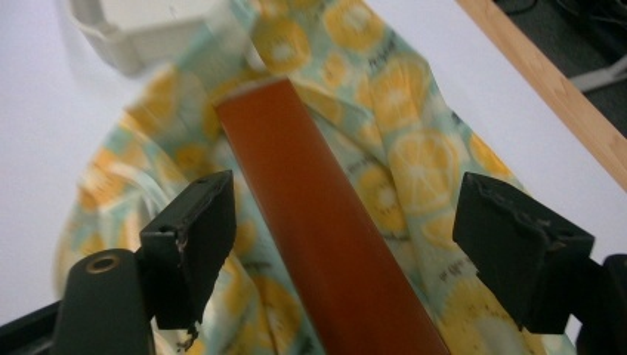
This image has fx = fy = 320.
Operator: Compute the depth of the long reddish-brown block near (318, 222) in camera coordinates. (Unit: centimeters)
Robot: 16.0 centimeters
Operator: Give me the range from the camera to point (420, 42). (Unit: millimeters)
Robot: 316 millimeters
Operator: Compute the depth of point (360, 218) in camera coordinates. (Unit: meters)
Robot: 0.162 meters
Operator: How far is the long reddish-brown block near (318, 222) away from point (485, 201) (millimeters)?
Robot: 89 millimeters
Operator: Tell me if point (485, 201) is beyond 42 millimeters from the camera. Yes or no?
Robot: Yes
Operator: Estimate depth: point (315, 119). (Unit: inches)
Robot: 9.6 inches
